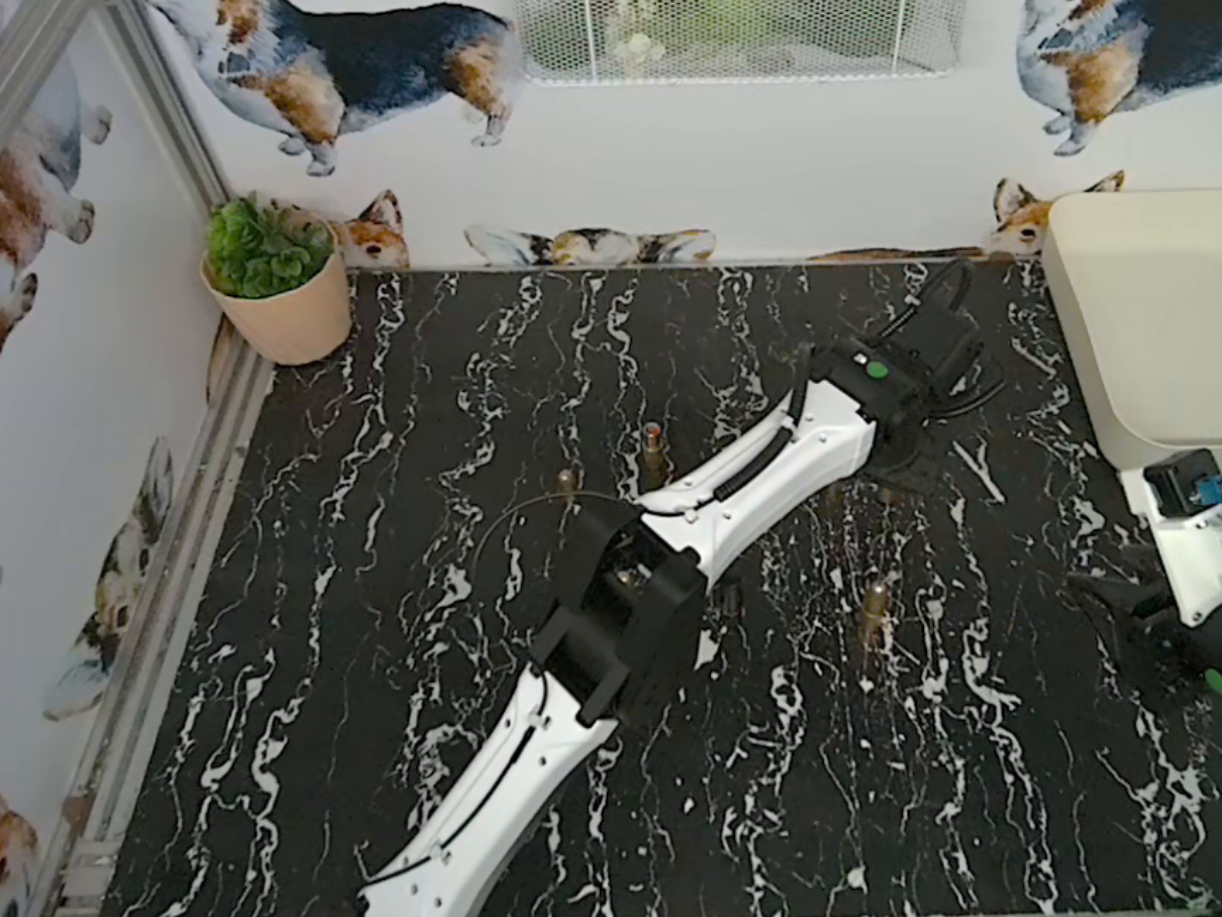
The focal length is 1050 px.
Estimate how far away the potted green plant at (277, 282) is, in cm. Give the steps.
Physical span ≈ 16.9 cm
Edge pixels: (277, 202), (277, 361)
Apparent span = 361 − 202 = 159 px
Distance = focal length × physical span / apparent span = 1050 × 16.9 / 159 = 111.6 cm
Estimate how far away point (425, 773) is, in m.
0.873
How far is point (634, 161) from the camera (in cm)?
119.8
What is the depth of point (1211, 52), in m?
1.080
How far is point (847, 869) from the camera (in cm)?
82.1
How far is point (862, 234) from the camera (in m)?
1.256
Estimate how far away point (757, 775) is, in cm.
86.5
